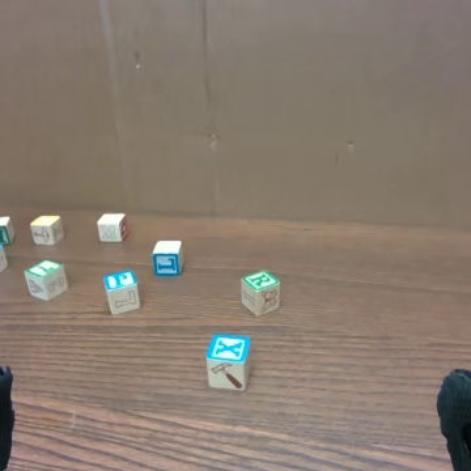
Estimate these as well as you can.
For avoiding the blue X-faced cube at (169, 247), which lateral direction is correct for the gripper? right
If we drive the gripper forward 70 centimeters, do the fingertips stop short of the point where they'd be even with the blue X-faced cube at (169, 247)? no
